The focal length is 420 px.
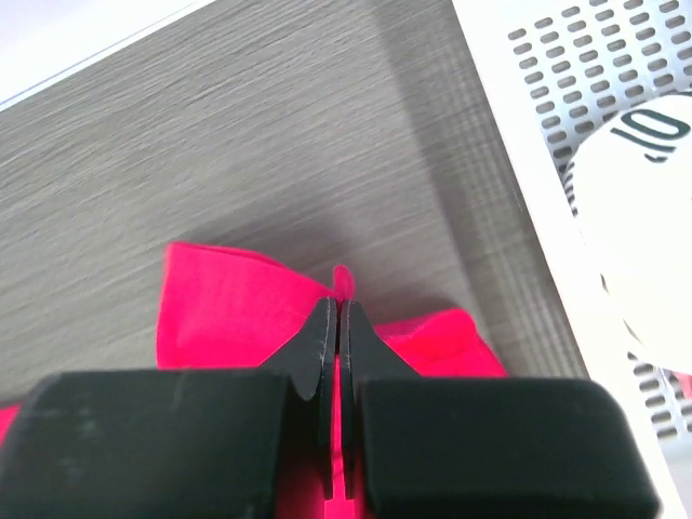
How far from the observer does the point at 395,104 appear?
0.271 m

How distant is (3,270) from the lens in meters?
0.324

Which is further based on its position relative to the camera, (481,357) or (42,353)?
(42,353)

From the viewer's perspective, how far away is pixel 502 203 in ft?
0.850

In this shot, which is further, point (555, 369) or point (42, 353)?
point (42, 353)

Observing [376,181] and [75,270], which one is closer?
[376,181]

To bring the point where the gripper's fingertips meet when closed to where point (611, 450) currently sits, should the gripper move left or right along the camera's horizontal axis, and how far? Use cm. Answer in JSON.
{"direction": "right", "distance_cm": 2.2}

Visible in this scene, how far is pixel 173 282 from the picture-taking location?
0.961 ft

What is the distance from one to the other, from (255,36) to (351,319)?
0.809 ft

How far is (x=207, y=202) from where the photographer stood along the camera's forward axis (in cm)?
29.4

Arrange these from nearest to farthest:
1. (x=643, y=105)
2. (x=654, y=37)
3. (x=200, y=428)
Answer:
(x=200, y=428)
(x=643, y=105)
(x=654, y=37)

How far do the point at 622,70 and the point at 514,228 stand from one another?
0.108 meters

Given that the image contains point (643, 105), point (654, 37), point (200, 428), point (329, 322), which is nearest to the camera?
point (200, 428)

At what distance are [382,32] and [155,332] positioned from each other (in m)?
0.257

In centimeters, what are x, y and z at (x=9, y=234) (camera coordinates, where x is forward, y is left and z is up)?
(32.3, 26.1, 1.9)

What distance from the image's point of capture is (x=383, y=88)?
0.892 ft

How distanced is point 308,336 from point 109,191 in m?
0.269

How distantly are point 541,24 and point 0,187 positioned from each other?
0.400m

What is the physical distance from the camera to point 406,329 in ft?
0.874

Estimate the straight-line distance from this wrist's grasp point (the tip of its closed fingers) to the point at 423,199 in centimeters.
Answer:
14.0

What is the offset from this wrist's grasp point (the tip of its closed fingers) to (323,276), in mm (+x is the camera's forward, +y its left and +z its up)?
(129, 13, 7)

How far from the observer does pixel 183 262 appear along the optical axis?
0.953 feet

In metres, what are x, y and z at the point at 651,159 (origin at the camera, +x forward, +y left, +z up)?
(0.197, -0.143, 0.047)

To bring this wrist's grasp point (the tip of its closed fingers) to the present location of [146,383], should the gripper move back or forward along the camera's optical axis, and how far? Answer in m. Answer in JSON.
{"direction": "back", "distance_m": 0.115}

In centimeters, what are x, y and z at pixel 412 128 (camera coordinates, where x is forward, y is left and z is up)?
(26.9, -4.1, 8.3)

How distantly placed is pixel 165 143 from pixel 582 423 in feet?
1.047

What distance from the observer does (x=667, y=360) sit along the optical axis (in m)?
0.195
